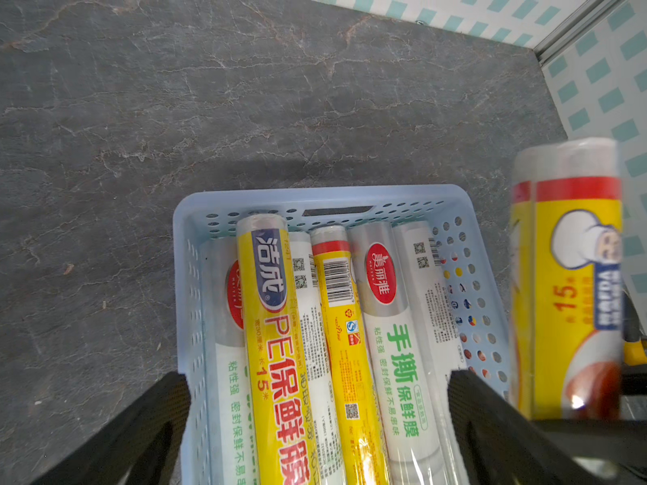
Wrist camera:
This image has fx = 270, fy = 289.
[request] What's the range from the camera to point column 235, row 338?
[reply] 19.7 centimetres
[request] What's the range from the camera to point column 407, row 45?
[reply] 41.9 centimetres
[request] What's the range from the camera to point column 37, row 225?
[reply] 21.3 centimetres
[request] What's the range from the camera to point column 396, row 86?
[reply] 38.7 centimetres
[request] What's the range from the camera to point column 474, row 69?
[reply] 45.9 centimetres
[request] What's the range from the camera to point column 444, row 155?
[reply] 38.5 centimetres
